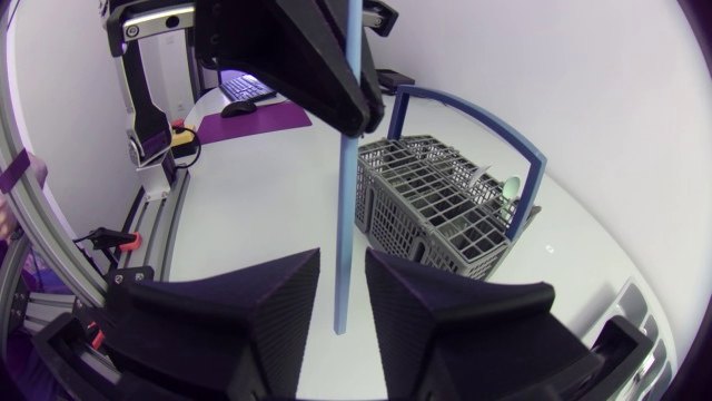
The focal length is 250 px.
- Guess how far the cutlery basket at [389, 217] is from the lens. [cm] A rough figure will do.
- 29 cm
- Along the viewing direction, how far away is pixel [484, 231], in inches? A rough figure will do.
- 9 in
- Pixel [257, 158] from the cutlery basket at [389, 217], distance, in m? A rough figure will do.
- 0.37 m
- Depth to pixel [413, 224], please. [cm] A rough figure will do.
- 25 cm
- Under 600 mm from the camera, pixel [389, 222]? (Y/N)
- Y
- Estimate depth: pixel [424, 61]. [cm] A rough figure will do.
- 98 cm
